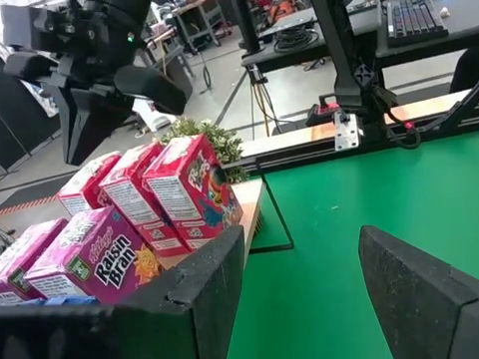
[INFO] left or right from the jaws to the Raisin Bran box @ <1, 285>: left
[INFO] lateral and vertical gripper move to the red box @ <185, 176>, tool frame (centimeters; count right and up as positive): -9.4, -4.4
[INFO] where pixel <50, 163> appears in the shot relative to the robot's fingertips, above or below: above
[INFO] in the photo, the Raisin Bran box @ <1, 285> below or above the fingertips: below
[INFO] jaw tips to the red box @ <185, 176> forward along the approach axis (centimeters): 19.3
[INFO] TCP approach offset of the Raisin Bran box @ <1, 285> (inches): 4.0
